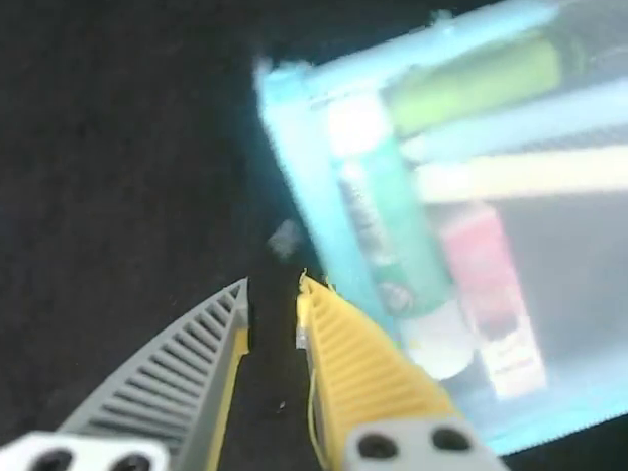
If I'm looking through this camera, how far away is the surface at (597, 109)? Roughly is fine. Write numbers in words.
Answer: Twelve centimetres.
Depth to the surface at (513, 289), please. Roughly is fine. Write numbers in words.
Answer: Fourteen centimetres.
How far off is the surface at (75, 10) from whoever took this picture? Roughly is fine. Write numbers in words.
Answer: Eleven centimetres.
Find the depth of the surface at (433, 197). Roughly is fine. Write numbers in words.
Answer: Thirteen centimetres.
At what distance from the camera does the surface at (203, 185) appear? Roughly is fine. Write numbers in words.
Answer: Thirteen centimetres.
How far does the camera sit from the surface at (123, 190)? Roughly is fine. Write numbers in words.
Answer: Thirteen centimetres.
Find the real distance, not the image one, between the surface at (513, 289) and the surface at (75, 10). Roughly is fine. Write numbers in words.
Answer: Fourteen centimetres.
